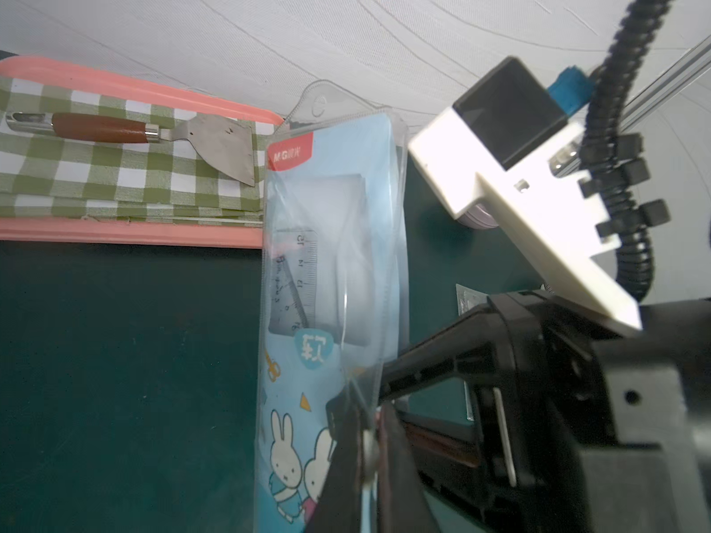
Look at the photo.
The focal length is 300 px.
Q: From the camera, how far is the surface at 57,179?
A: Roughly 29.5 centimeters from the viewpoint.
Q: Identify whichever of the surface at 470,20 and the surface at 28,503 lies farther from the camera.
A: The surface at 470,20 is more distant.
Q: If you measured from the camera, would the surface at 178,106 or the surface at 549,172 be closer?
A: The surface at 549,172, I think.
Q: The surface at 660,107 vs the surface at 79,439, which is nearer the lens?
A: That would be the surface at 79,439.
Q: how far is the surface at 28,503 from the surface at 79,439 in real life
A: Best guess: 3.7 centimeters.
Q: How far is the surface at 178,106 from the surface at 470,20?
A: approx 40.6 centimeters
